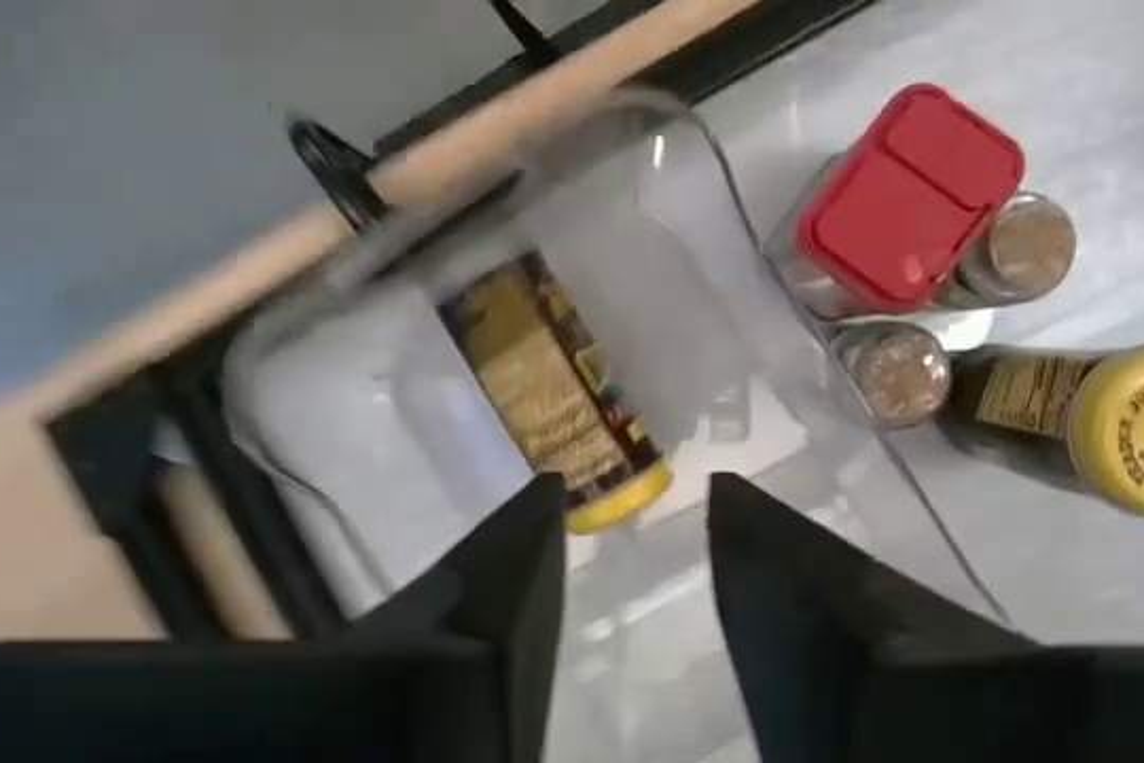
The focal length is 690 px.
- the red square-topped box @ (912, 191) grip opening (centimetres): 5
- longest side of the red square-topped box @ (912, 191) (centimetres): 7
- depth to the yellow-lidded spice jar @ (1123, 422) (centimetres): 19
